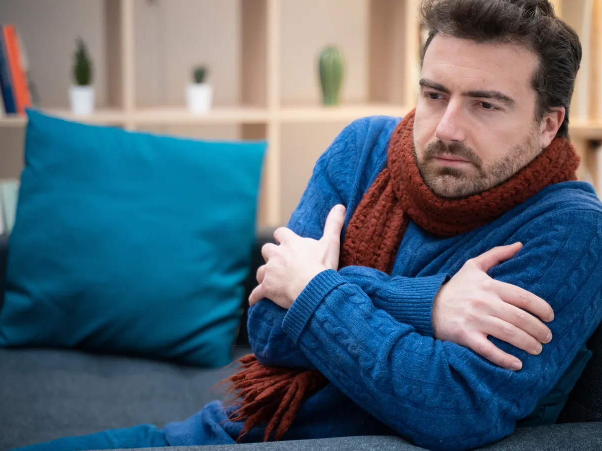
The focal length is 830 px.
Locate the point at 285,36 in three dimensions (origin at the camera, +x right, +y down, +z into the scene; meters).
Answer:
(-0.06, -0.75, 3.32)

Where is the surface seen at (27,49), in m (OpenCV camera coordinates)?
(-0.99, -0.64, 3.06)

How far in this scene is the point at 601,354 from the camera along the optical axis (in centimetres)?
127

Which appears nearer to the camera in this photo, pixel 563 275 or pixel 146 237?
pixel 563 275

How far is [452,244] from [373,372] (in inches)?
11.4

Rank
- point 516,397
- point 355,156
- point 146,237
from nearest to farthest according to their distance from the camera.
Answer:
point 516,397 < point 355,156 < point 146,237

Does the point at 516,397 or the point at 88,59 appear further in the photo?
the point at 88,59

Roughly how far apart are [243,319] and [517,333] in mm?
1019

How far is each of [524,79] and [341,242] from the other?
414 millimetres

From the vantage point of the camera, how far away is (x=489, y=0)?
1.23 meters

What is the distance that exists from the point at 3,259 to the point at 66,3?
146 cm

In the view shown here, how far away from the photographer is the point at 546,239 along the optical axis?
1.19 metres

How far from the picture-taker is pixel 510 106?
1254 millimetres

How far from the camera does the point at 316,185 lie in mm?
1498

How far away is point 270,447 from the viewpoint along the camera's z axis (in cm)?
113

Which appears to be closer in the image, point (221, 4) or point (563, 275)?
point (563, 275)

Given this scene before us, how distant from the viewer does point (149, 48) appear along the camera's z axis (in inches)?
125

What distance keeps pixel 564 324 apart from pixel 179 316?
0.96 meters

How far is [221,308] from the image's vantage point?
190 cm

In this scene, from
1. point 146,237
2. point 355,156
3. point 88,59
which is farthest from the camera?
point 88,59

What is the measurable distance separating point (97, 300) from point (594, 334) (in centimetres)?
107

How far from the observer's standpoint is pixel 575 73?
1.31 meters

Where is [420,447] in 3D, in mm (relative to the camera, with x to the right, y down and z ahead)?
(168, 313, 1169)
